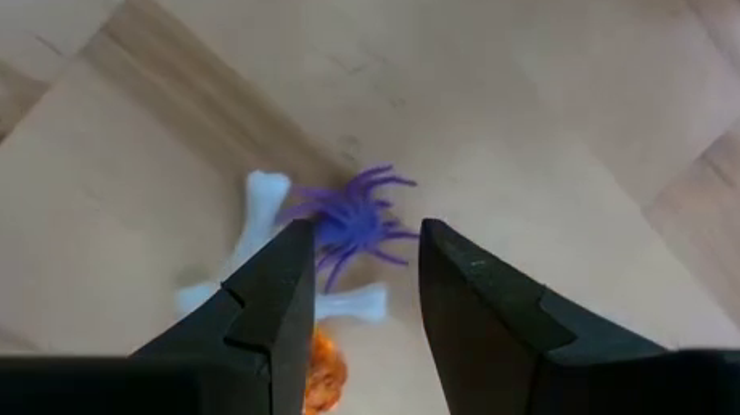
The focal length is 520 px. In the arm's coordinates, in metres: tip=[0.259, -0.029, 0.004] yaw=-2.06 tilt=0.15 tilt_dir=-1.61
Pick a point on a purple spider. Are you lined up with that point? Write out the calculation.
Purple spider: at (348, 211)
Going straight down, the gripper lands at: (364, 224)
Gap right in the picture ≈ -0.004 m
Gap up in the picture ≈ 0.003 m
Picture right, in the arm's axes = (cos(yaw), sin(yaw)) = (cos(-2.06), sin(-2.06)) = (-0.470, -0.883)
Picture up, in the arm's axes = (-sin(yaw), cos(yaw)) = (0.883, -0.470)
Move = gap right × picture right + gap up × picture up = -0.004 × (-0.470, -0.883) + 0.003 × (0.883, -0.470) = (0.005, 0.002) m
New position = tip + move = (0.259, -0.029) + (0.005, 0.002) = (0.264, -0.027) m
Length of the move = √(0.005² + 0.002²) = 0.005 m
Lined up (within 0.02 m)? 0.005 < 0.02, so yes
